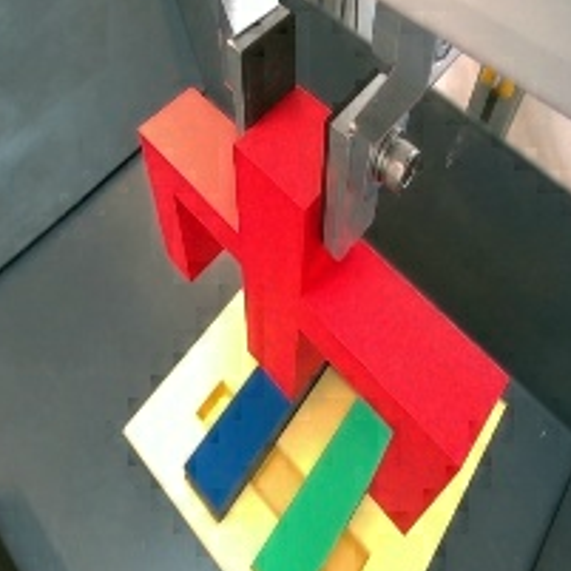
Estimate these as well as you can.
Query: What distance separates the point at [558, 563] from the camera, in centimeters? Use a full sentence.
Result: In camera coordinates, the point at [558, 563] has a depth of 36.0 cm.
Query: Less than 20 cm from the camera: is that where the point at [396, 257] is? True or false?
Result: False.
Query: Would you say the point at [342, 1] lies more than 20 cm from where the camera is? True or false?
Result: True.
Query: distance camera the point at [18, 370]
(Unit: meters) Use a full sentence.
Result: The z-distance from the camera to the point at [18, 370] is 0.434 m.
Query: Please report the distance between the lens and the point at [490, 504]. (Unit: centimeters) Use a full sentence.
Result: The estimated depth of the point at [490, 504] from the camera is 39.7 cm.
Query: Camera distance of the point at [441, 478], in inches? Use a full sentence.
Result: The camera is separated from the point at [441, 478] by 5.7 in.
